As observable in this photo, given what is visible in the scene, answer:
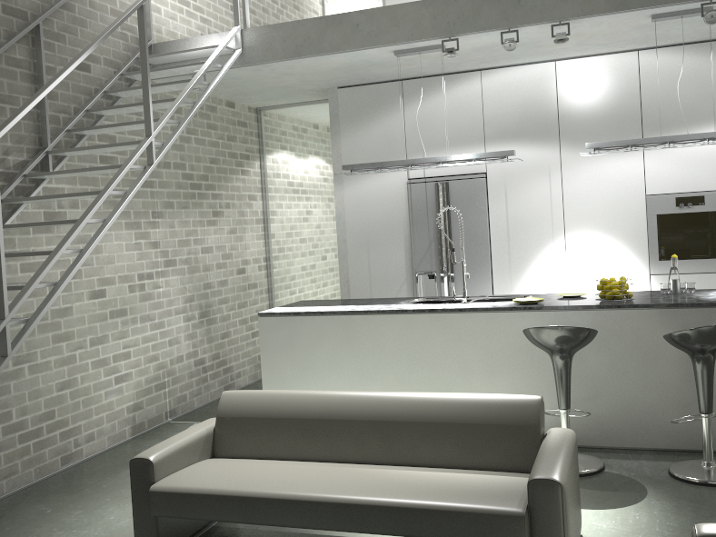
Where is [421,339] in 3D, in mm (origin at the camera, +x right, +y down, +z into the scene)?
(457, 514, 5894)

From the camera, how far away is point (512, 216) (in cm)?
750

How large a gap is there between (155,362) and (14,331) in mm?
1716

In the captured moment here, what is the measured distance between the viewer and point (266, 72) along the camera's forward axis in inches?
275

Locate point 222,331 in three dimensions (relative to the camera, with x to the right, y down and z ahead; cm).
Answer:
(-135, 62, 801)

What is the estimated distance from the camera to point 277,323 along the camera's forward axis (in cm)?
626

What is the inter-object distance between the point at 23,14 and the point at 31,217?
1.42 m

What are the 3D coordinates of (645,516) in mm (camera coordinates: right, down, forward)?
(1503, 1297, 4311)

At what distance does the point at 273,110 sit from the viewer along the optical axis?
8896 mm

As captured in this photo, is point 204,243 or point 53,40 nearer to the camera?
point 53,40

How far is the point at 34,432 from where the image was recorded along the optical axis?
546 cm

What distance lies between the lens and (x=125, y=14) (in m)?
5.08

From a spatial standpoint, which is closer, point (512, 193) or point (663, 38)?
point (663, 38)

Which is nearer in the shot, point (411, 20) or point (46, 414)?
point (46, 414)

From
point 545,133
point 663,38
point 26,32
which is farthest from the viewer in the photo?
point 545,133

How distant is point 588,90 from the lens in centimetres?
721

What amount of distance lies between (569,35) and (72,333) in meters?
4.44

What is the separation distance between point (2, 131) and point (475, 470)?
115 inches

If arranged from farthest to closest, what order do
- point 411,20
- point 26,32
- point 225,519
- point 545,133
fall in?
point 545,133
point 411,20
point 26,32
point 225,519

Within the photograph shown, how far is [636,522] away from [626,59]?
434cm

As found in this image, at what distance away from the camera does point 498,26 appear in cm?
595

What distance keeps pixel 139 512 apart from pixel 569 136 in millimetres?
5054

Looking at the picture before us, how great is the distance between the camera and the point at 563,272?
7.39 m
